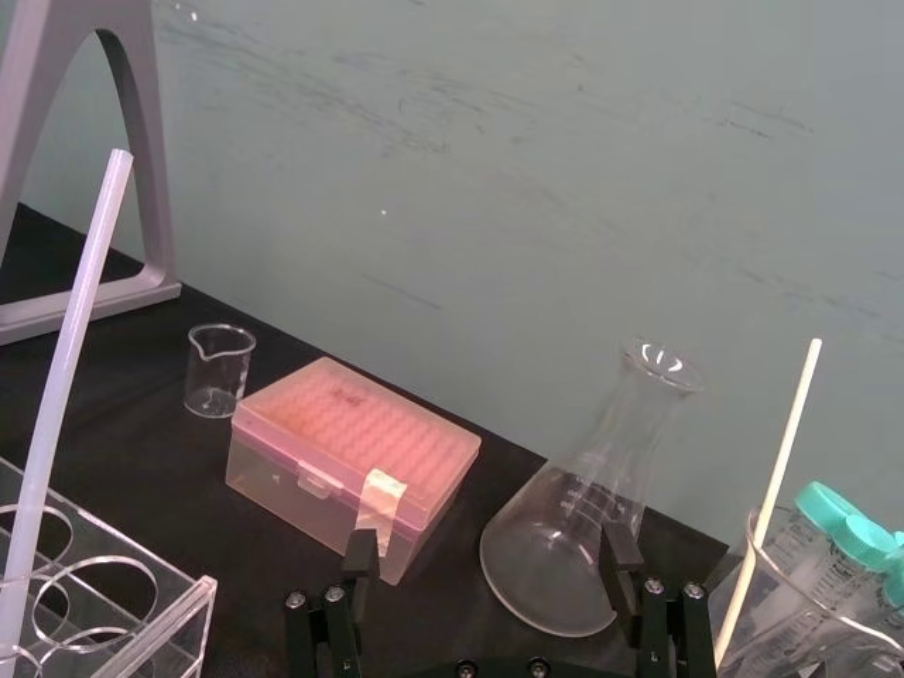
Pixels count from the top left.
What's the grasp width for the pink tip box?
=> 0.117 meters
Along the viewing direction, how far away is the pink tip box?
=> 0.294 meters
